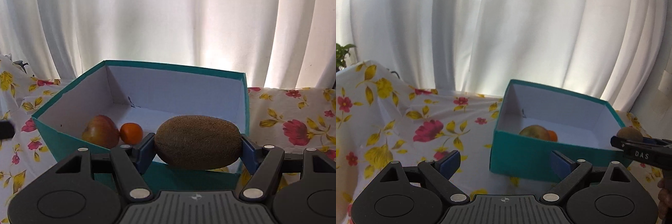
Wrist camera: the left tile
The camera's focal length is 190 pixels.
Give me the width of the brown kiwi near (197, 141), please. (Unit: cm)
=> Maybe 3.6 cm.
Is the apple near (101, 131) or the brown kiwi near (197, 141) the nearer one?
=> I'd say the brown kiwi.
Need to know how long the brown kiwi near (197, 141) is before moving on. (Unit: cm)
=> Approximately 5.6 cm.
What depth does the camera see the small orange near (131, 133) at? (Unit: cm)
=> 29.2 cm.
